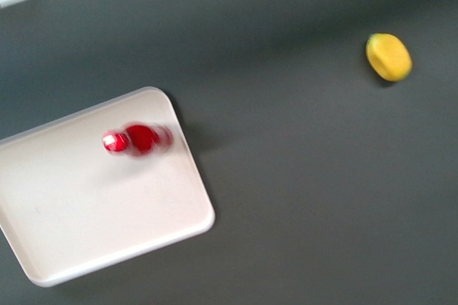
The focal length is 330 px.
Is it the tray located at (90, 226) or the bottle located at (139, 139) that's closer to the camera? the bottle
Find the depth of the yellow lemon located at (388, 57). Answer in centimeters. 52.2 centimeters
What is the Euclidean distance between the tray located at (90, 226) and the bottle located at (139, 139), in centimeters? 24.7 centimeters
